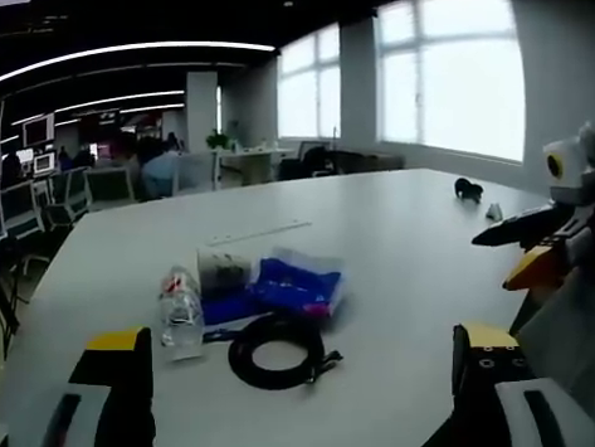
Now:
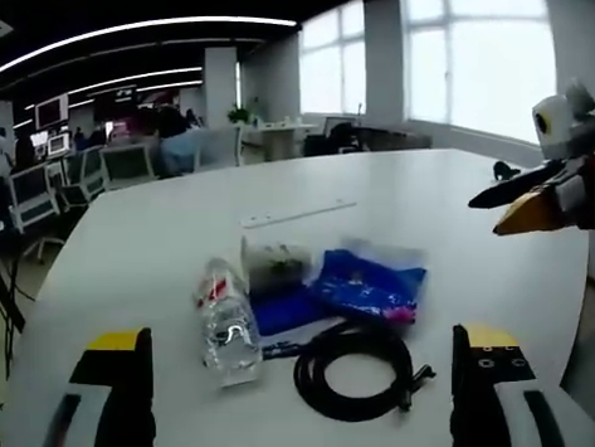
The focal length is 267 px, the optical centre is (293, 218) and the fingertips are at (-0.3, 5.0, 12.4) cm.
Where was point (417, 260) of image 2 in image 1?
[336, 266]
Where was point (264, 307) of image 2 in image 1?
[214, 304]
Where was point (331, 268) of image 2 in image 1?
[266, 274]
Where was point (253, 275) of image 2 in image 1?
[203, 277]
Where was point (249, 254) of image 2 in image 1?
[201, 261]
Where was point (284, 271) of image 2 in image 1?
[229, 275]
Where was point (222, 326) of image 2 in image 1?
[175, 314]
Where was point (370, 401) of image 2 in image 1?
[283, 373]
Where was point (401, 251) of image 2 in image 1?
[328, 259]
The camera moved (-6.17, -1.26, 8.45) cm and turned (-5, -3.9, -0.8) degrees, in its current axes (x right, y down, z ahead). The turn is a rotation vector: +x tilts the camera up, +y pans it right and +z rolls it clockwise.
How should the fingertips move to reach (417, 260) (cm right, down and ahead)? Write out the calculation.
In image 1: (336, 266)
Lens distortion: too large to triangulate
Estimated depth ~ 29.4 cm
Right of the camera ~ 14.8 cm
Down from the camera ~ 5.0 cm
From the fingertips = (right, down, depth) - fingertips = (14.8, 5.0, 29.4) - (-0.3, 5.0, 12.4) = (15.1, 0.0, 17.0) cm
If I closed now, would that point be between the fingertips? no
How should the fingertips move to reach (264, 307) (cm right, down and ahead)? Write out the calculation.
In image 1: (214, 304)
Lens distortion: too large to triangulate
Estimated depth ~ 30.5 cm
Right of the camera ~ -3.4 cm
Down from the camera ~ 10.6 cm
From the fingertips = (right, down, depth) - fingertips = (-3.4, 10.6, 30.5) - (-0.3, 5.0, 12.4) = (-3.1, 5.6, 18.1) cm
If I closed now, would that point be between the fingertips? no
